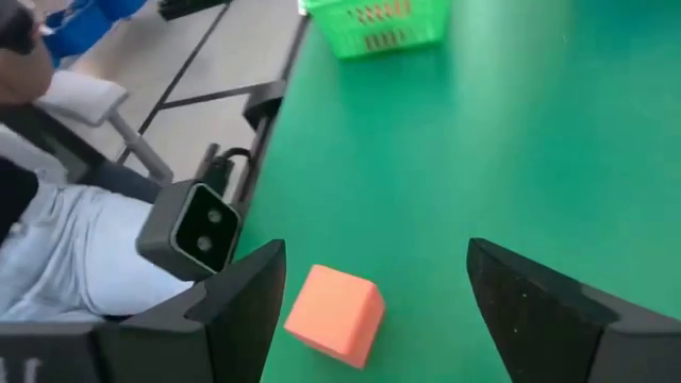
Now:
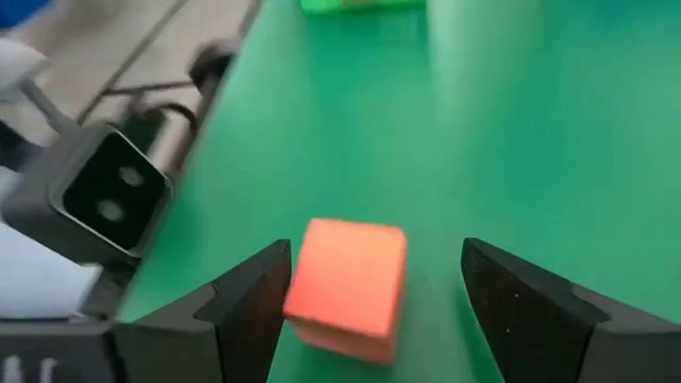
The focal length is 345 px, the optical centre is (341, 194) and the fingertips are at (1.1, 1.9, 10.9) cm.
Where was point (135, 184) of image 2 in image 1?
[216, 221]
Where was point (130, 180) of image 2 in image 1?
[213, 219]
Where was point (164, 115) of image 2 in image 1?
[231, 161]
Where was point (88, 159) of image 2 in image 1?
[187, 209]
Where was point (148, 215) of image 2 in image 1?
[226, 243]
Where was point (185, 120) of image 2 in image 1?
[245, 160]
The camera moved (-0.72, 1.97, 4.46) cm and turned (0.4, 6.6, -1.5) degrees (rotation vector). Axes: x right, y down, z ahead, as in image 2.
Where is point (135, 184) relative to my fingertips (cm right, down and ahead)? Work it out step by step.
In image 1: (216, 221)
Lens distortion: small
With the camera's turn undone = (216, 221) rotated by (-0.4, -6.6, 1.5) degrees = (168, 221)
Shift in y = 221 - 184 = 37 px
Pixels from centre = 221 - 194 = 27 px
Depth = (focal length × move down - pixels from centre × move ahead) / shift = (345 × 1.97 - 27 × 4.46) / 37 = (679.65 - 120.42) / 37 = 559.23 / 37 = 15.1 cm
Right of the camera = (x - centre x) × depth / focal length = (135 - 341) × 15.1 / 345 = -9.0 cm
Down from the camera = (y - centre y) × depth / focal length = (184 - 194) × 15.1 / 345 = -0.4 cm
Offset = (right, down, depth) - fingertips = (-9.0, -0.4, 15.1) - (1.1, 1.9, 10.9) = (-10.1, -2.3, 4.2) cm
Between the fingers? no
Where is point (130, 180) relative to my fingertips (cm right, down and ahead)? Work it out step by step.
In image 1: (213, 219)
Lens distortion: small
With the camera's turn undone = (213, 219) rotated by (-0.4, -6.6, 1.5) degrees = (165, 219)
Shift in y = 219 - 180 = 39 px
Pixels from centre = 219 - 194 = 25 px
Depth = (focal length × move down - pixels from centre × move ahead) / shift = (345 × 1.97 - 25 × 4.46) / 39 = (679.65 - 111.5) / 39 = 568.15 / 39 = 14.6 cm
Right of the camera = (x - centre x) × depth / focal length = (130 - 341) × 14.6 / 345 = -8.9 cm
Down from the camera = (y - centre y) × depth / focal length = (180 - 194) × 14.6 / 345 = -0.6 cm
Offset = (right, down, depth) - fingertips = (-8.9, -0.6, 14.6) - (1.1, 1.9, 10.9) = (-10.0, -2.5, 3.7) cm
Between the fingers? no
